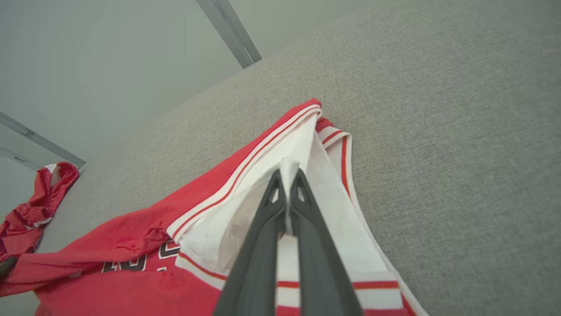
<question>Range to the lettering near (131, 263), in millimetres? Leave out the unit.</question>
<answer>217</answer>
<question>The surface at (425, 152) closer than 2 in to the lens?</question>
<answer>no</answer>
